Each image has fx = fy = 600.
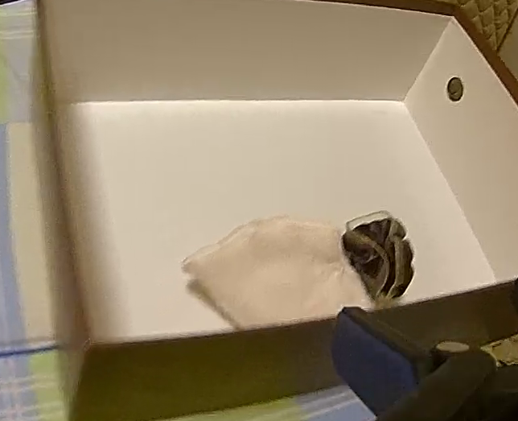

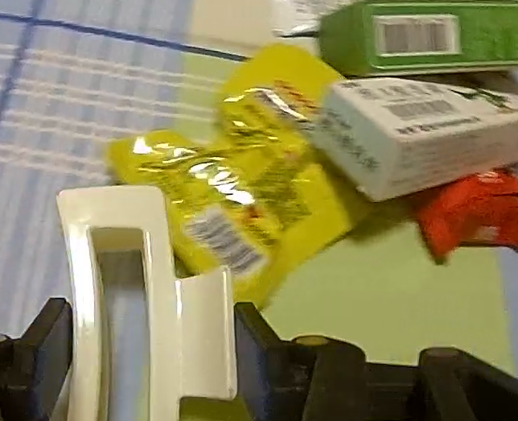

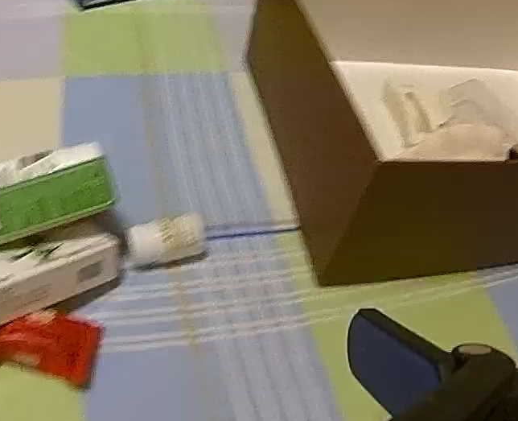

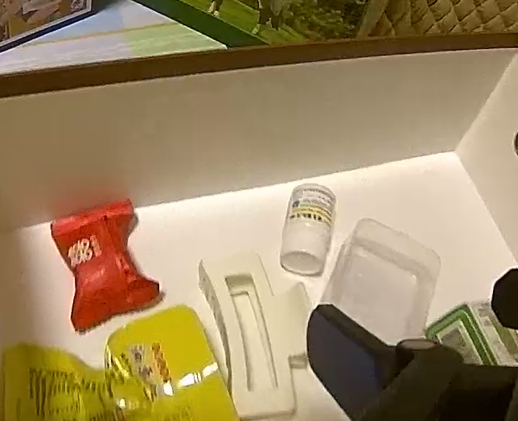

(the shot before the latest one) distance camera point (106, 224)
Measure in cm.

39.9 cm.

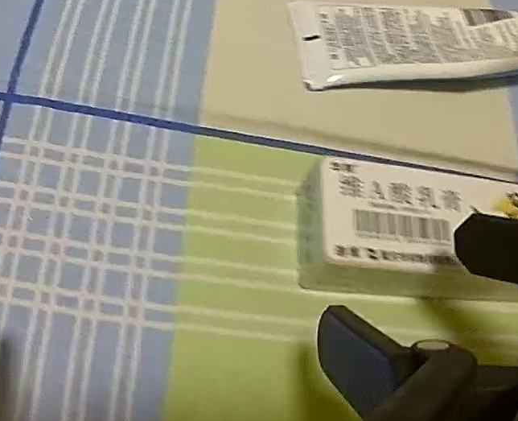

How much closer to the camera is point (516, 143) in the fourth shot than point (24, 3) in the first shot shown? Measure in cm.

11.1 cm.

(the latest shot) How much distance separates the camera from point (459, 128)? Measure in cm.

25.8 cm.

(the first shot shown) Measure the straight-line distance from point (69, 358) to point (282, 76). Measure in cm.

29.9 cm.

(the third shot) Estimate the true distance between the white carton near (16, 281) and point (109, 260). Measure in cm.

6.4 cm.

